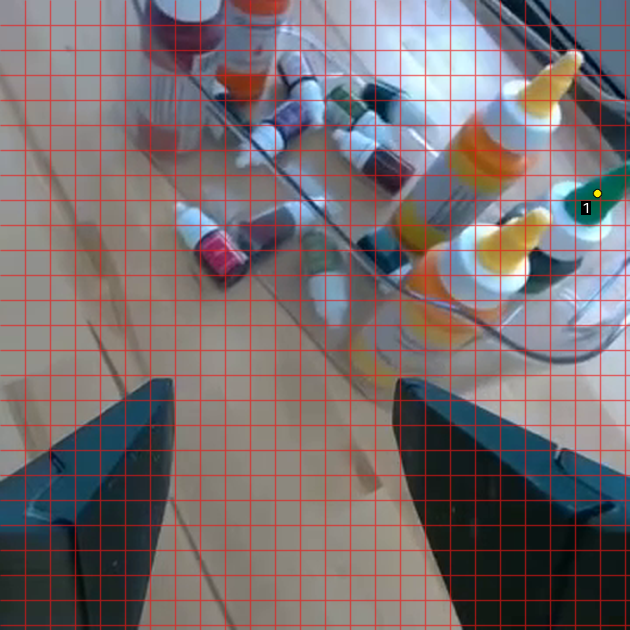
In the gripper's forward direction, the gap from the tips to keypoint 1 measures 10.5 cm.
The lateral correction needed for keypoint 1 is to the right.
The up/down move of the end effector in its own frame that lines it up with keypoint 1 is 2.6 cm up.
